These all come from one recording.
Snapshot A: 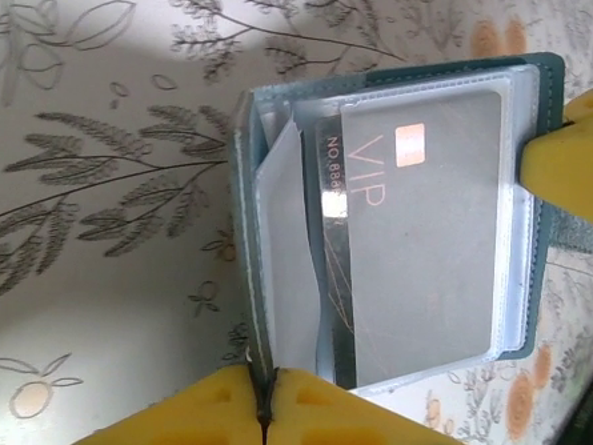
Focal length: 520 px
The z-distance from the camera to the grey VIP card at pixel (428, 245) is 6.0 inches.
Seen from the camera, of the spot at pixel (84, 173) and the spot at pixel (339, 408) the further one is the spot at pixel (84, 173).
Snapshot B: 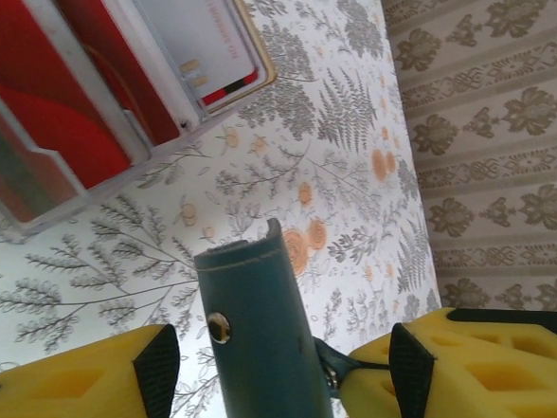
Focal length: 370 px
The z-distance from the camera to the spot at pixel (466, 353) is 2.8 inches.
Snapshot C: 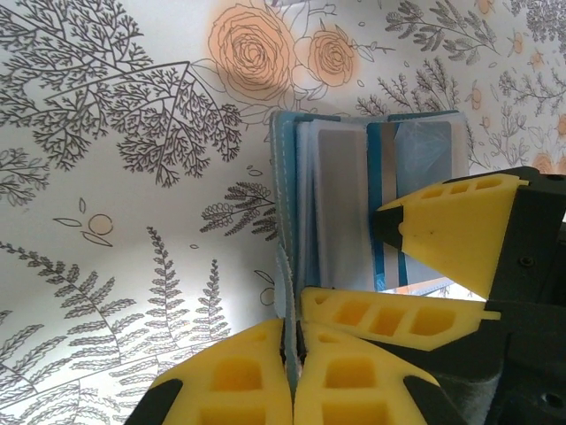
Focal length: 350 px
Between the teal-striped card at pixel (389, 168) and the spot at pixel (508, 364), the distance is 4.1 inches.
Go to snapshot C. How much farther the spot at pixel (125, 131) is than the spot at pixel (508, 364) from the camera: 2.0 inches.
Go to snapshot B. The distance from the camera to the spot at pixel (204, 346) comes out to 8.8 inches.
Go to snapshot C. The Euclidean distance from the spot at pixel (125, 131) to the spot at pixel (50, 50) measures 1.3 inches.
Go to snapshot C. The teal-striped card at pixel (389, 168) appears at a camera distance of 6.3 inches.
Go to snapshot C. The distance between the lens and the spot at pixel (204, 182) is 5.3 inches.
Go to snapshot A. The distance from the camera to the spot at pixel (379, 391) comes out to 6.4 inches.
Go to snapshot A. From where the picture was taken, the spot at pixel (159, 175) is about 5.2 inches away.
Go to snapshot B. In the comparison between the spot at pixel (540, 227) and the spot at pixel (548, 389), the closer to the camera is the spot at pixel (548, 389).
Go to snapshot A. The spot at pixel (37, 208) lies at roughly 4.3 inches from the camera.
